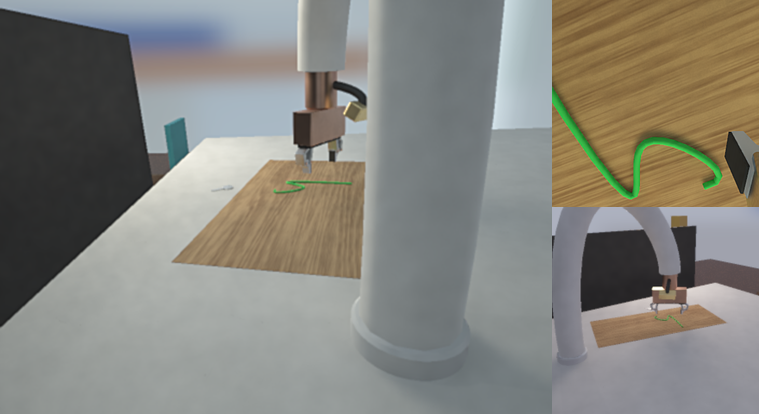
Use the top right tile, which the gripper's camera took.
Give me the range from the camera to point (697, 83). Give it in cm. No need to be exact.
14 cm

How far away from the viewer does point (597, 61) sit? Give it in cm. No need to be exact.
13 cm

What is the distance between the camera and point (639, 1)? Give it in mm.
120 mm

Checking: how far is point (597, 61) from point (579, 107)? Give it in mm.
30 mm

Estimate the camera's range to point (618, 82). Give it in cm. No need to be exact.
14 cm

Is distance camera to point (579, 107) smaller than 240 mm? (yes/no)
yes

